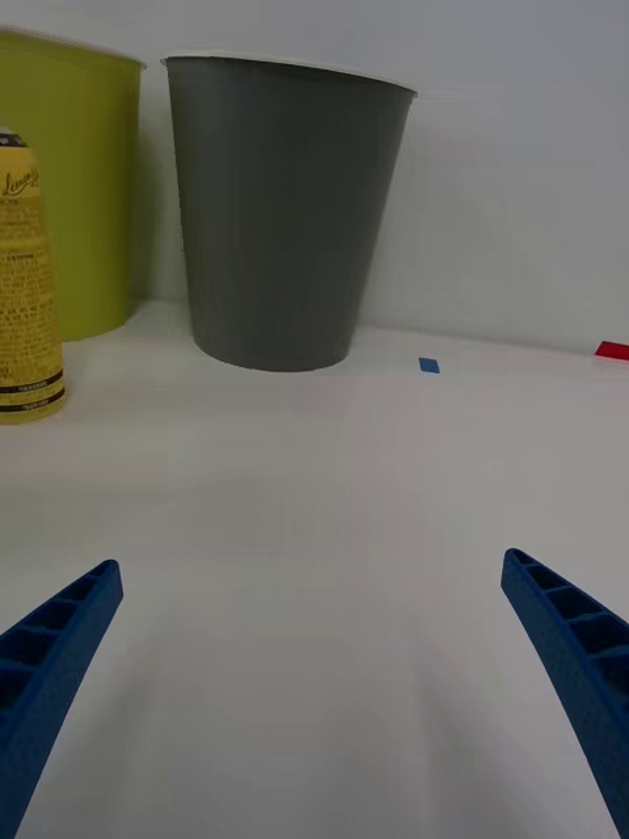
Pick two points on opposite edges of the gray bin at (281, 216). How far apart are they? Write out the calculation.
Real span ≈ 22.9 cm
Edges: (240, 366), (290, 63)
Span in the image = sqrt((290 - 240)^2 + (366 - 63)^2) = 307 px
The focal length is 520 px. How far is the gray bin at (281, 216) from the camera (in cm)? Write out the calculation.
Depth = focal length * real span / span in the image = 520 * 22.9 / 307 = 38.8 cm
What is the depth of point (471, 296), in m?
0.596
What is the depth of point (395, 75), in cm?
49.3
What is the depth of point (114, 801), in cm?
15.7
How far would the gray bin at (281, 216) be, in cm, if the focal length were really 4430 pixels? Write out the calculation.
Depth = focal length * real span / span in the image = 4430 * 22.9 / 307 = 330.4 cm
